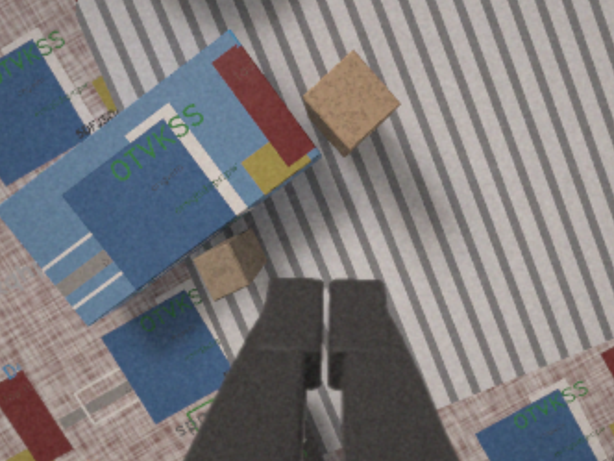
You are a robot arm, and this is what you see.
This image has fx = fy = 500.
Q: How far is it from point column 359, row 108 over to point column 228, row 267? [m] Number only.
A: 0.089
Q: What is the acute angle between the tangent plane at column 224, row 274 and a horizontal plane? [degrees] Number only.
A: 0
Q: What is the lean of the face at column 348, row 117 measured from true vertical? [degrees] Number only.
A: 90
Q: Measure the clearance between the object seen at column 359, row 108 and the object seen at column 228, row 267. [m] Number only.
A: 0.066
